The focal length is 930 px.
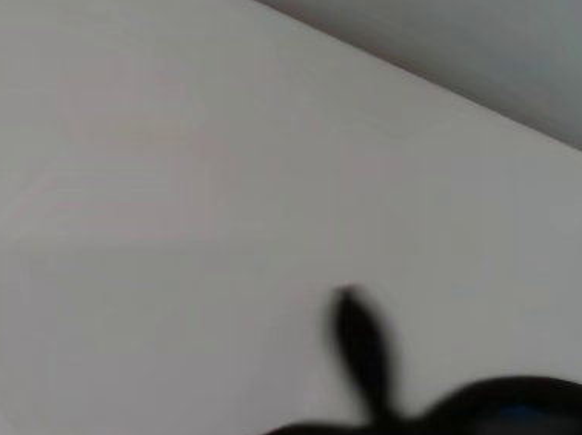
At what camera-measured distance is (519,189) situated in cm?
26.9

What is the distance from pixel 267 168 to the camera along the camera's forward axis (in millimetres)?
271

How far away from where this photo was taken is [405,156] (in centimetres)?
27.5

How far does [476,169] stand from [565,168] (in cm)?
2.6

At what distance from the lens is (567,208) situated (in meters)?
0.27

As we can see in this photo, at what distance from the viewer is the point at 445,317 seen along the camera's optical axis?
24.2cm

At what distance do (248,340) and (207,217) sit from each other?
1.60 inches

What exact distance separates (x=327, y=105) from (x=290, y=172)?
31 millimetres

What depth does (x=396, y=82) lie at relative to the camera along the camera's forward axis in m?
0.29

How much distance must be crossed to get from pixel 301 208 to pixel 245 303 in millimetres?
36

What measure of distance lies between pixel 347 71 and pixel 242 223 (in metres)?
0.07

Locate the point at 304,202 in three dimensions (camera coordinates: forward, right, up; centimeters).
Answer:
(26.3, 0.4, 0.4)

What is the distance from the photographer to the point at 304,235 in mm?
255

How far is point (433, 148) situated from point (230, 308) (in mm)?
82

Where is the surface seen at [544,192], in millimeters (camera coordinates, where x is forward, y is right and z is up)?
(269, 72, 7)

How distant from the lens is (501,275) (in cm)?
25.1

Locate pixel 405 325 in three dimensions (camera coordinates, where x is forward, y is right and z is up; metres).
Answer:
(0.240, 0.029, -0.028)

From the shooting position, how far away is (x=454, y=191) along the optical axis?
267 mm
